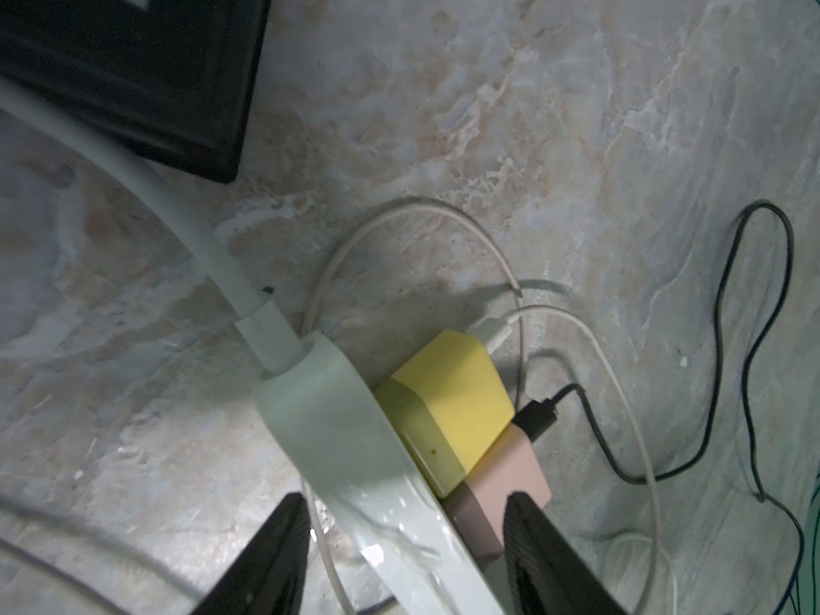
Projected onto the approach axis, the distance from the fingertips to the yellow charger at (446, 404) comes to 34 millimetres.
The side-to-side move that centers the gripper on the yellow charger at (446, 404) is 15 millimetres right.
